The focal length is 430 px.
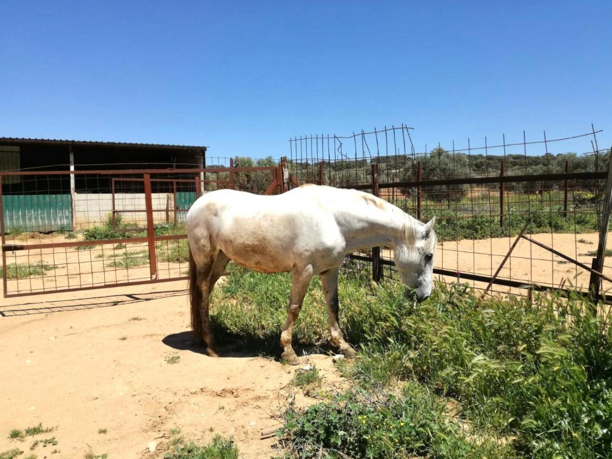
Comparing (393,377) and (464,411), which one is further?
(393,377)

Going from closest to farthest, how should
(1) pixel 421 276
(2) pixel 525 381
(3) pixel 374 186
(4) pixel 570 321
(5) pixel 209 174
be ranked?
1. (2) pixel 525 381
2. (4) pixel 570 321
3. (1) pixel 421 276
4. (3) pixel 374 186
5. (5) pixel 209 174

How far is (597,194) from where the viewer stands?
545 centimetres

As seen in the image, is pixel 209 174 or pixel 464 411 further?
pixel 209 174

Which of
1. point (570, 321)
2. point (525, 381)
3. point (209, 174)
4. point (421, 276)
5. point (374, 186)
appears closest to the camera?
point (525, 381)

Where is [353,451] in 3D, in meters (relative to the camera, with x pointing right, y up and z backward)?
(0.30, -1.41, -2.76)

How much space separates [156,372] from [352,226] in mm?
2489

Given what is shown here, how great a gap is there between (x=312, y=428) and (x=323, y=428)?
74 mm

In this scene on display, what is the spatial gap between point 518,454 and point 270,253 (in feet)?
9.07

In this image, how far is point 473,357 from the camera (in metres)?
3.50

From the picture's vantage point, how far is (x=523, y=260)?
916 cm

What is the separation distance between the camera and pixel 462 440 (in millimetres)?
2640

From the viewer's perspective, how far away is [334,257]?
14.5 feet

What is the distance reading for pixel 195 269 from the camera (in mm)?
5213

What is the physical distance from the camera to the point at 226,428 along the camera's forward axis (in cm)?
329

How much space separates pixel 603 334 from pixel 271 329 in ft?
11.1

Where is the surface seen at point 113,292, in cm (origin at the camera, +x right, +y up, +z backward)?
(-360, -118, -809)

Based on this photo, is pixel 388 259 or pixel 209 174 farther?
pixel 209 174

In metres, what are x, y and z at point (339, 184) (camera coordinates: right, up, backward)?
(0.69, 0.93, -9.05)

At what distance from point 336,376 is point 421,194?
4.35m

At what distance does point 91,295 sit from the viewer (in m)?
7.88

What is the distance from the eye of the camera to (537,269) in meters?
8.21

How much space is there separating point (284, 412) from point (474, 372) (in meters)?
1.46
